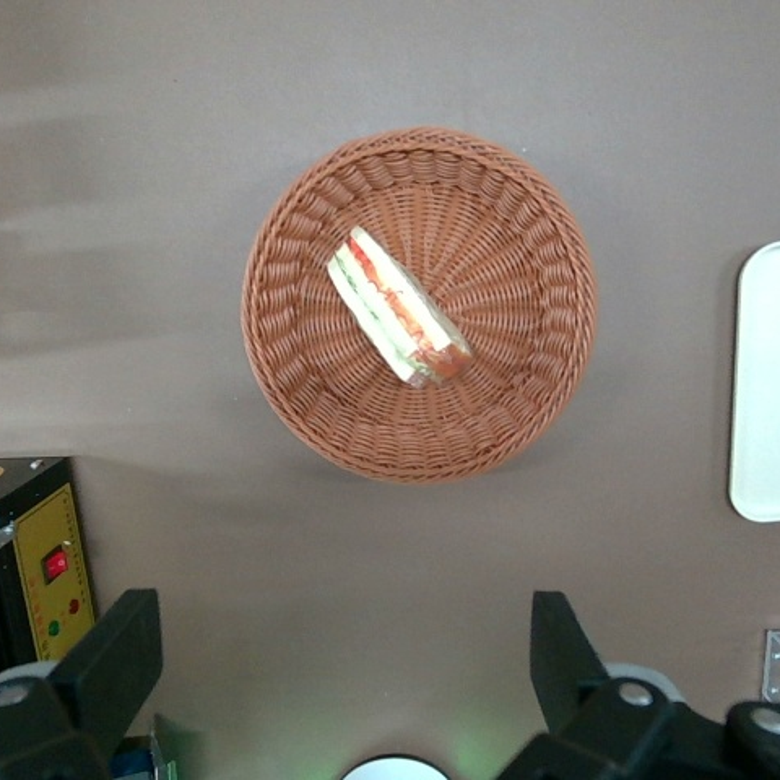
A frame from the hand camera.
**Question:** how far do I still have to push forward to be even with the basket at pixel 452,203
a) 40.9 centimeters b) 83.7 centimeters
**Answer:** a) 40.9 centimeters

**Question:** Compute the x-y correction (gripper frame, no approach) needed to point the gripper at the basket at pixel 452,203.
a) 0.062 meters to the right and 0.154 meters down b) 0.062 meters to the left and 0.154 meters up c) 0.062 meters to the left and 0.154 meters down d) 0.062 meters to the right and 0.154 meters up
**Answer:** d) 0.062 meters to the right and 0.154 meters up

